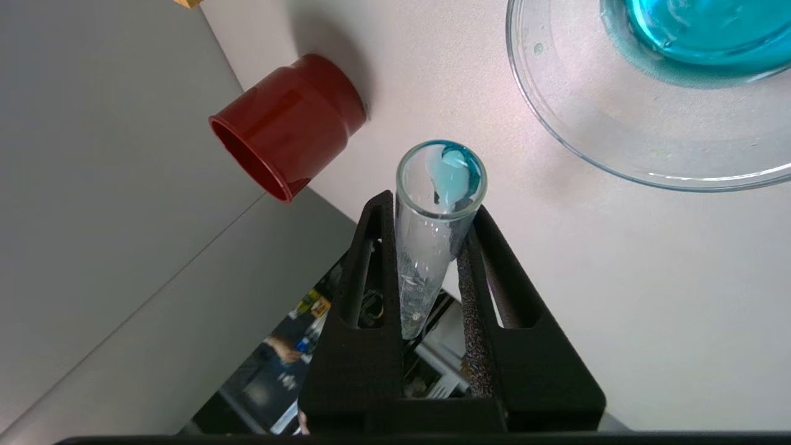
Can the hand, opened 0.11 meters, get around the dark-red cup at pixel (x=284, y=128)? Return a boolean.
true

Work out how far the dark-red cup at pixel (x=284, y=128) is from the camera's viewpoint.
About 27 centimeters from the camera.

